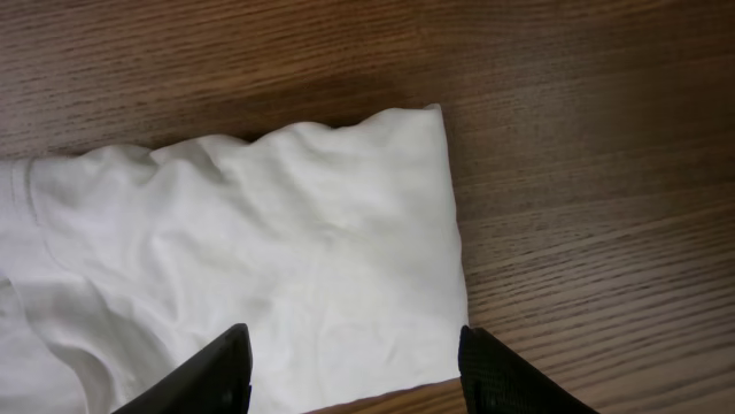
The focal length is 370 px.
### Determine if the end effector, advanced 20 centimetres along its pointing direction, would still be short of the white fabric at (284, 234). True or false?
False

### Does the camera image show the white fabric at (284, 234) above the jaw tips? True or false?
True

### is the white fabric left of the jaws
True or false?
True

